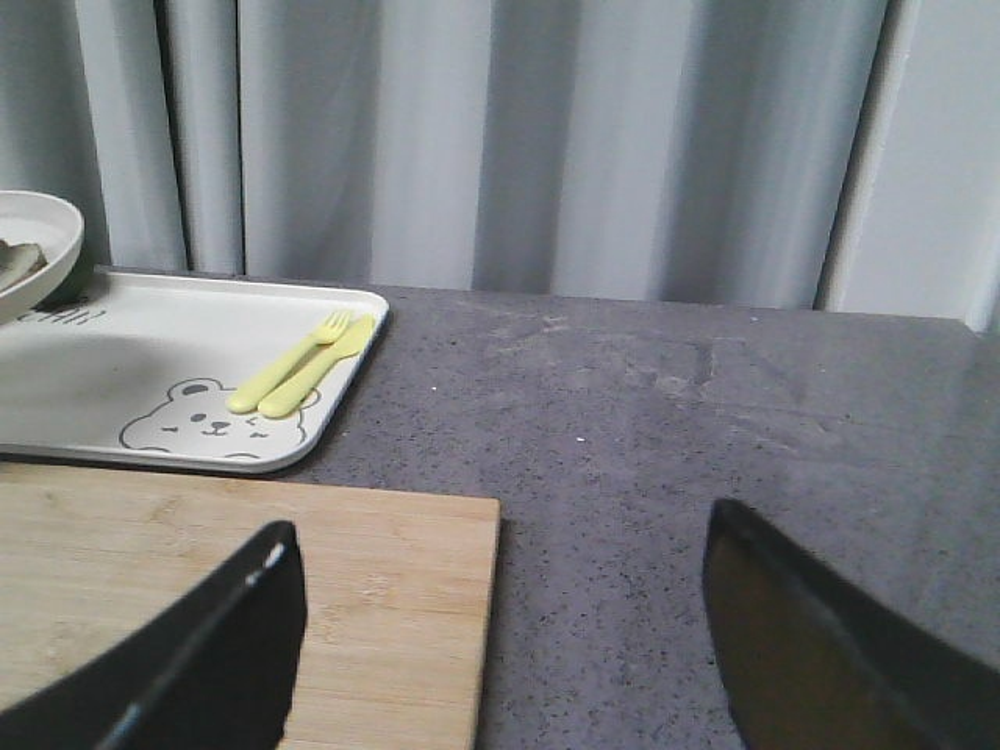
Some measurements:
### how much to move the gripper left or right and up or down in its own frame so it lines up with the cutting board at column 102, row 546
19.5 cm to the left; 14.7 cm down.

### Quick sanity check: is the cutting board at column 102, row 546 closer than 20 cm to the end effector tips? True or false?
False.

